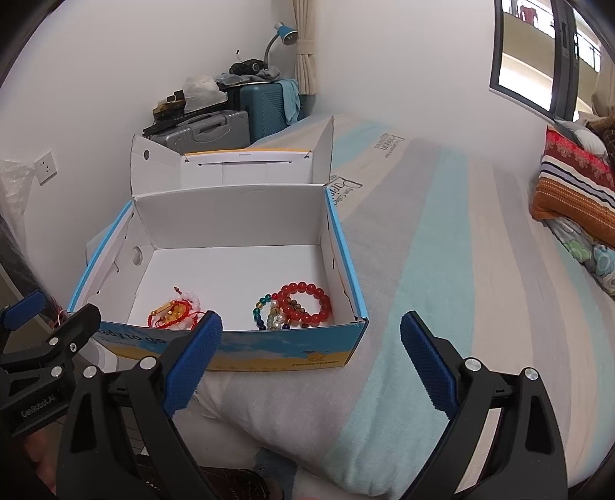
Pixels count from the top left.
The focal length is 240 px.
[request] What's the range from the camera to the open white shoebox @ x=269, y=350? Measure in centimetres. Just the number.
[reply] 21.2
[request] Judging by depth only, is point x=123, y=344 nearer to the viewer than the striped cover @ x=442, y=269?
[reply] Yes
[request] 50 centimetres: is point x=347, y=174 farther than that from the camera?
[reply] Yes
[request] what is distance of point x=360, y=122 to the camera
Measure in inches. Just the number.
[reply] 44.0
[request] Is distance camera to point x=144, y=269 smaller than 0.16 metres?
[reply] No
